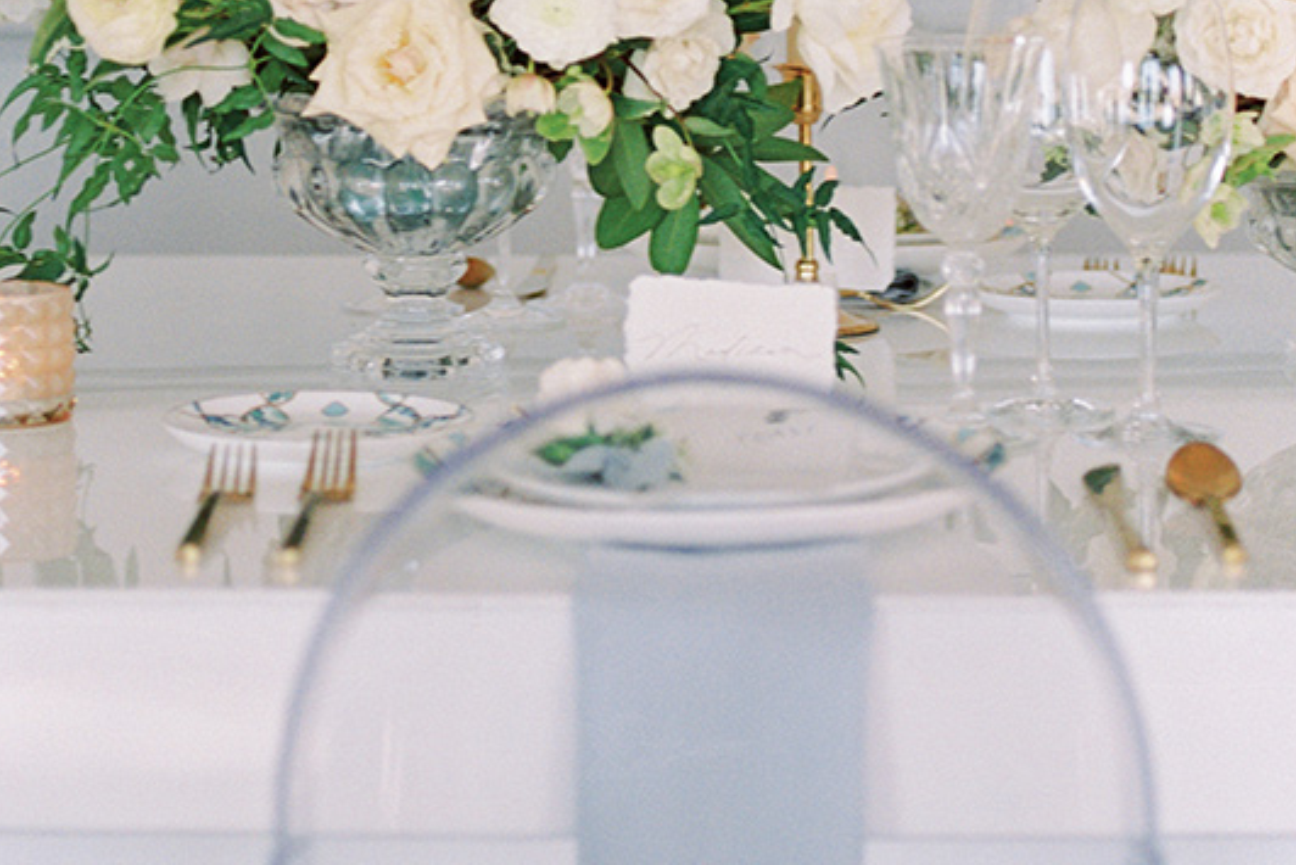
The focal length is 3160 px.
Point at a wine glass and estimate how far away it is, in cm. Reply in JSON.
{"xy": [1038, 171], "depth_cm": 144.5}
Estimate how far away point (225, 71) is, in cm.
150.1
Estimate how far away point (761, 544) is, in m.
0.95
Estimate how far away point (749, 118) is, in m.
1.52
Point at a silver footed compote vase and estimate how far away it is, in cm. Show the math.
Position in the image: (412, 227)
Endpoints: (342, 118), (456, 374)
Apparent span = √((456 − 342)² + (374 − 118)²) = 280 px
True span ≈ 14.0 cm
Distance from the camera = focal length × true span / apparent span = 3160 × 14.0 / 280 = 158.0 cm
